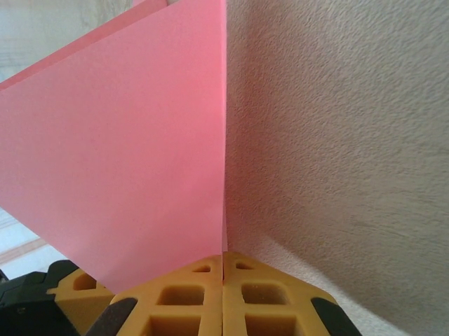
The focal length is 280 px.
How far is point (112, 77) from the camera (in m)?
0.110
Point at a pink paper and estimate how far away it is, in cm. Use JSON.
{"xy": [113, 125], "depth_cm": 11.5}
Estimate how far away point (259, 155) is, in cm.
9.3
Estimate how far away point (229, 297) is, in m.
0.064
